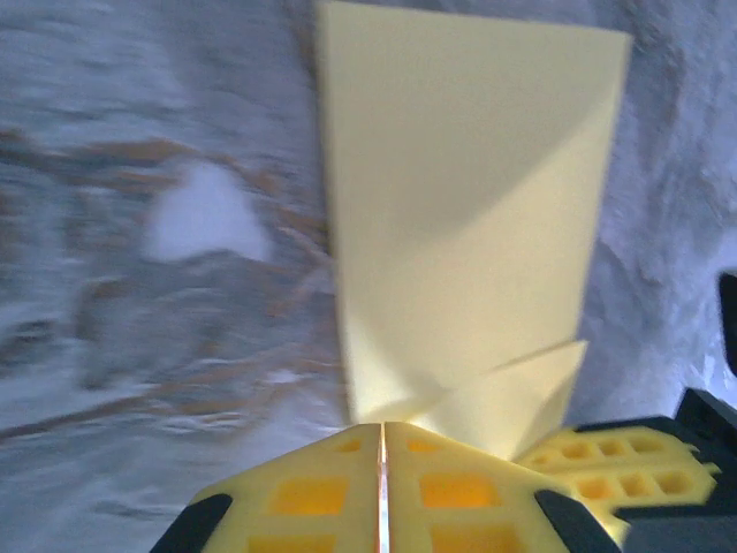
closest between the paper near <460, 207> and pixel <334, 50> ... pixel <334, 50>
pixel <511, 250> camera distance (inches) ... 5
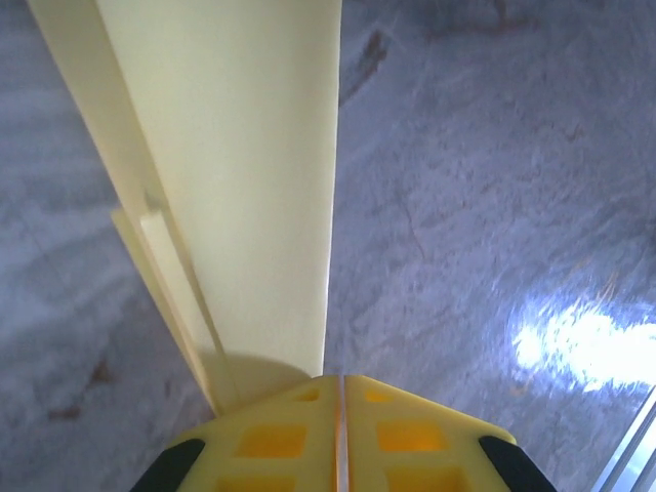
the paper near <246, 185> camera distance (inches) ... 3
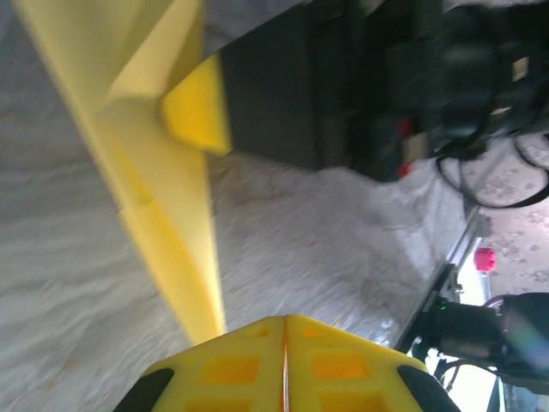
the paper near <163, 197> camera distance (inches) ... 6
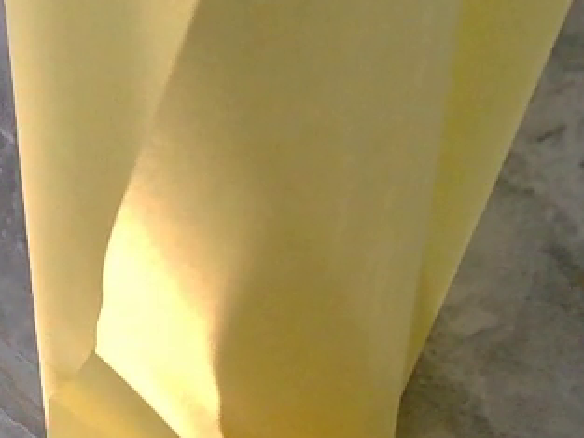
pixel <573, 68> camera distance (inches) ... 2
